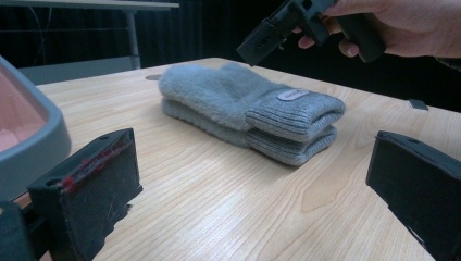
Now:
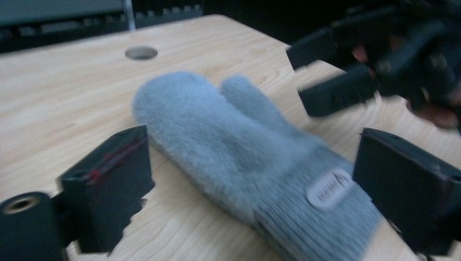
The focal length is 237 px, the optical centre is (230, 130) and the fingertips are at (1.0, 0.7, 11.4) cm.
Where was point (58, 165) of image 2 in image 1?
[103, 127]
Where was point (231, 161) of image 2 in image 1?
[228, 96]
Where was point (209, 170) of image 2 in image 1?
[214, 101]
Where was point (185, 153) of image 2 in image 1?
[197, 96]
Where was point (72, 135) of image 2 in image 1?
[112, 114]
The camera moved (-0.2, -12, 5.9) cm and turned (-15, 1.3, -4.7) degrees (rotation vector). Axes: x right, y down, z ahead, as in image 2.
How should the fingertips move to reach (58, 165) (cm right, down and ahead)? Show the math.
In image 1: (103, 127)
Lens distortion: small
With the camera's turn undone = (103, 127) rotated by (15, -1.3, 4.7) degrees = (93, 51)
Parallax in y = 51 - 165 = -114 px
Pixels from centre = 51 - 130 = -79 px
Depth = (focal length * move down - pixels from centre * move ahead) / parallax = (237 * (-12) - (-79) * 5.9) / (-114) = (-2844 - (-466.1)) / (-114) = -2377.9 / (-114) = 20.9 cm
Right of the camera ~ -15.4 cm
Down from the camera ~ 3.1 cm
From the fingertips = (right, down, depth) - fingertips = (-15.4, 3.1, 20.9) - (1.0, 0.7, 11.4) = (-16.4, 2.4, 9.5) cm
Between the fingers? no
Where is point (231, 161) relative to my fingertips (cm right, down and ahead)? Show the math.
In image 1: (228, 96)
Lens distortion: small
With the camera's turn undone = (228, 96) rotated by (15, -1.3, 4.7) degrees = (228, 28)
Parallax in y = 28 - 161 = -133 px
Pixels from centre = 28 - 130 = -102 px
Depth = (focal length * move down - pixels from centre * move ahead) / parallax = (237 * (-12) - (-102) * 5.9) / (-133) = (-2844 - (-601.8)) / (-133) = -2242.2 / (-133) = 16.9 cm
Right of the camera = (x - centre x) * depth / focal length = (231 - 230) * 16.9 / 237 = 0.1 cm
Down from the camera = (y - centre y) * depth / focal length = (161 - 130) * 16.9 / 237 = 2.2 cm
From the fingertips = (right, down, depth) - fingertips = (0.1, 2.2, 16.9) - (1.0, 0.7, 11.4) = (-0.9, 1.5, 5.5) cm
Between the fingers? no
